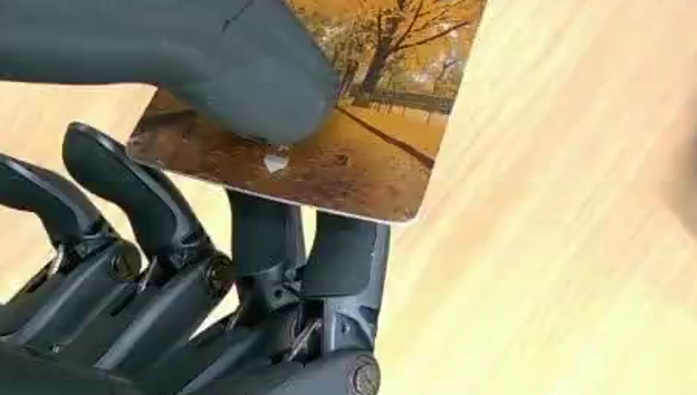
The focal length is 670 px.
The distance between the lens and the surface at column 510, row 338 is 37 cm.
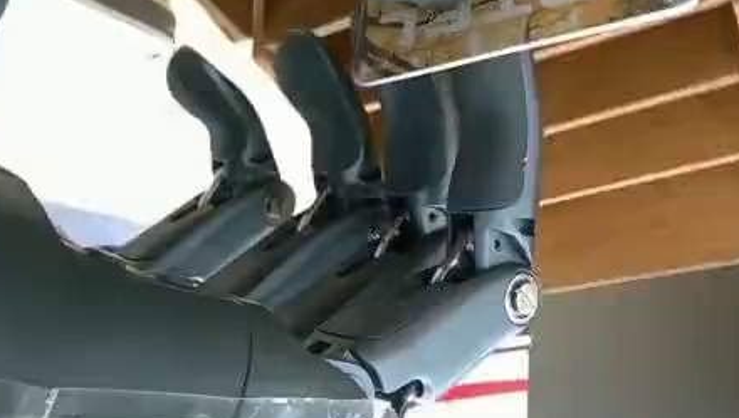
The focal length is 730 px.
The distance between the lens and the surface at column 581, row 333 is 30 cm.
